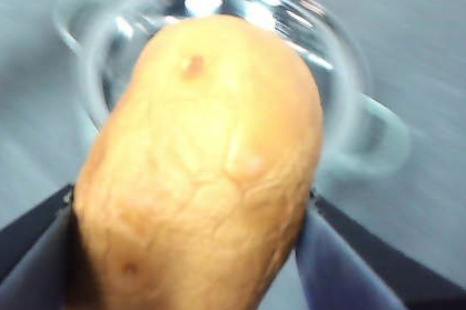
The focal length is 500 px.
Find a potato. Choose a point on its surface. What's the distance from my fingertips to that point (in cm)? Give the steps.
Where the fingertips would meet: at (192, 196), depth: about 13.4 cm
Potato: at (191, 189), depth: about 9.2 cm
Ahead = object depth - fingertip depth = 9.2 - 13.4 = -4.2 cm
Right of the fingertips: about 0.0 cm
Down from the fingertips: about -0.9 cm
Straight-line distance = sqrt(ahead^2 + right^2 + down^2) = sqrt((-4.2)^2 + 0.0^2 + (-0.9)^2) = 4.3 cm
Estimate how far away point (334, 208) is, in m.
0.12
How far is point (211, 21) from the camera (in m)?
0.11
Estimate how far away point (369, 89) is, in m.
0.58
